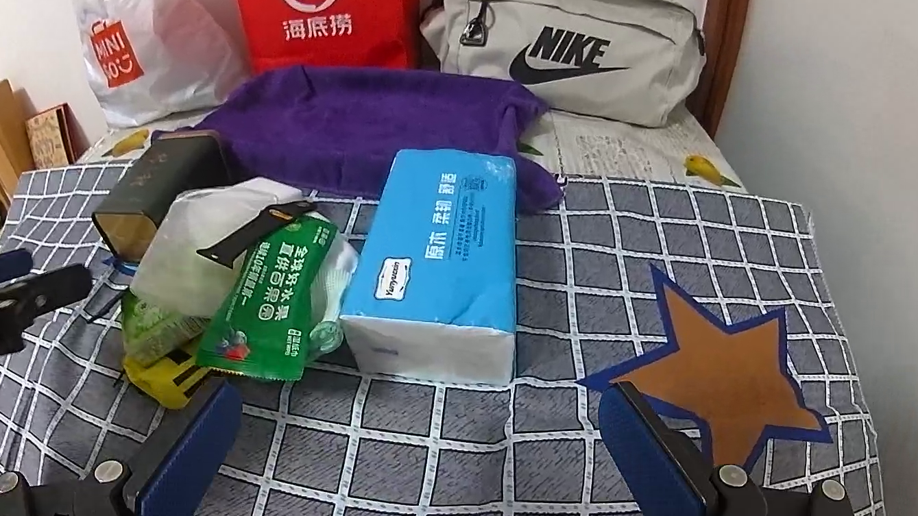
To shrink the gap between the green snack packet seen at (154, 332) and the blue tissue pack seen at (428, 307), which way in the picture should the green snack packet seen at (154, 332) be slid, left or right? right
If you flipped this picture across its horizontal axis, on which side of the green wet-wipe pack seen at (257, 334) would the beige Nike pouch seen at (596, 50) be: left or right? right
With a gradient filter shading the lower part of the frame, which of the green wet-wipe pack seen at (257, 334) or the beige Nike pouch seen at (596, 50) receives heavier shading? the green wet-wipe pack
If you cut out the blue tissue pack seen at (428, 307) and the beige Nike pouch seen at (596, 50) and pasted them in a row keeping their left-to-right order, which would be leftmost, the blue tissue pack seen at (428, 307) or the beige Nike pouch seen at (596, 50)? the blue tissue pack
